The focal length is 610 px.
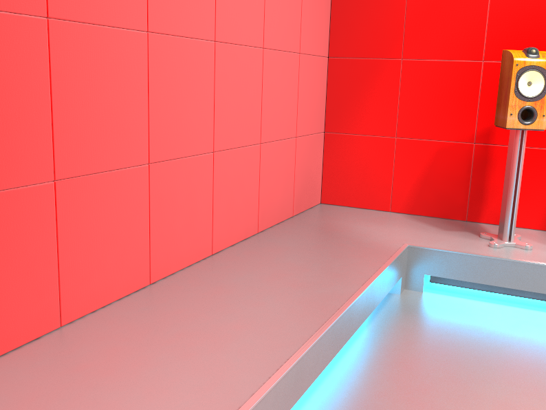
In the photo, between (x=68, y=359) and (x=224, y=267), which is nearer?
(x=68, y=359)

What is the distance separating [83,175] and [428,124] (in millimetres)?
2470

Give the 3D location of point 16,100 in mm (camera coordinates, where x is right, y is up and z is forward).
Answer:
(-745, 305, 1797)

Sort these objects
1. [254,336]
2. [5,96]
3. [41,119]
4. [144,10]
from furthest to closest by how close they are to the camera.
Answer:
[144,10] > [254,336] > [41,119] > [5,96]

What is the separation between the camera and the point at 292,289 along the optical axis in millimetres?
2511

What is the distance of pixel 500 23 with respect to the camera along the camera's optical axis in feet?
11.8

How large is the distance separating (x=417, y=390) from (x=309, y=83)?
220 centimetres

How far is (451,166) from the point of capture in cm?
387

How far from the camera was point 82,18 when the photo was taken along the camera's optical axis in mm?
1997

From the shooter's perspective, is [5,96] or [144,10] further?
[144,10]

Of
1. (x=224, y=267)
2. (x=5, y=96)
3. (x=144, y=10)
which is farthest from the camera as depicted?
(x=224, y=267)

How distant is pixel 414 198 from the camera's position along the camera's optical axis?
13.1ft

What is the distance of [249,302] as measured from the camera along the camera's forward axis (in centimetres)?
236

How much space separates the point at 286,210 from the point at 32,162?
2.04 metres

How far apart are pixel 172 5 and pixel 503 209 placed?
2.08 meters

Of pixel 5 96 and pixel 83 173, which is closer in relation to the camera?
pixel 5 96

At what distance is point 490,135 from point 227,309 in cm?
226

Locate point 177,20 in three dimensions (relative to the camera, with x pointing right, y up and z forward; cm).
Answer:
(-39, 74, 248)

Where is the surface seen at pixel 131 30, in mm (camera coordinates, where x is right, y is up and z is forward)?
(-511, 631, 2228)

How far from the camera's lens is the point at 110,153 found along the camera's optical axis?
2.20 meters

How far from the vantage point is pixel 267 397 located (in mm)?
1693

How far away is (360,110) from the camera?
4058mm

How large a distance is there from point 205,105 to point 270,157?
2.55 ft
